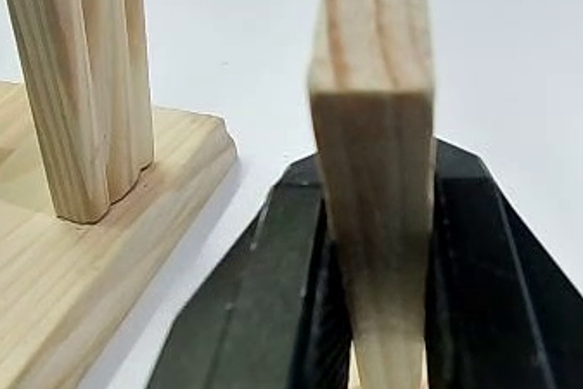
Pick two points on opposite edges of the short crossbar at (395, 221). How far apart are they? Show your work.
Physical size: about 1.3 cm
Edge pixels: (330, 223), (432, 221)
Apparent size = sqrt((432 - 330)^2 + (223 - 221)^2) = 102 px
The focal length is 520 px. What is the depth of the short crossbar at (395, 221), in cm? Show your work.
Depth = focal length * physical size / apparent size = 520 * 1.3 / 102 = 6.6 cm
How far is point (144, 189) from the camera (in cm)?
21.2
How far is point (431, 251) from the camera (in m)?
0.067
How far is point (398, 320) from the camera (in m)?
0.076
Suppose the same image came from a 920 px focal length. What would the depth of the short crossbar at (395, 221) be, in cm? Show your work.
Depth = focal length * physical size / apparent size = 920 * 1.3 / 102 = 11.7 cm
